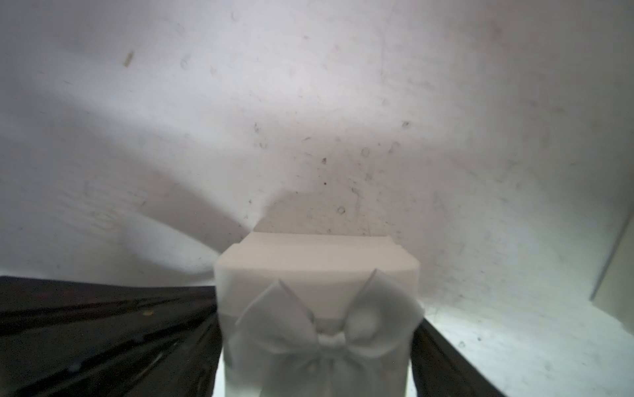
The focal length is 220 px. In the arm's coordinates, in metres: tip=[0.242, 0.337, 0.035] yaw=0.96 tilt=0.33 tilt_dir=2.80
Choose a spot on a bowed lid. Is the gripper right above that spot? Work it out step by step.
Bowed lid: pixel (326, 330)
Going straight down, the gripper lands at: (316, 323)
Gap right in the image ≈ 0.006 m
Gap up in the image ≈ 0.011 m, ignoring height (the point only appears below the landing spot because of the viewpoint)
Image right, in the arm's axes = (cos(yaw), sin(yaw)) = (cos(0.96), sin(0.96)) = (0.574, 0.819)
Image up, in the arm's axes = (-sin(yaw), cos(yaw)) = (-0.819, 0.574)
Move = gap right × image right + gap up × image up = 0.006 × (0.574, 0.819) + 0.011 × (-0.819, 0.574) = (-0.006, 0.011) m
New position = tip + move = (0.242, 0.337) + (-0.006, 0.011) = (0.236, 0.348) m
Distance to move = √((-0.006)² + 0.011²) = 0.013 m
Lined up (within 0.02 m)? 0.013 < 0.02, so yes
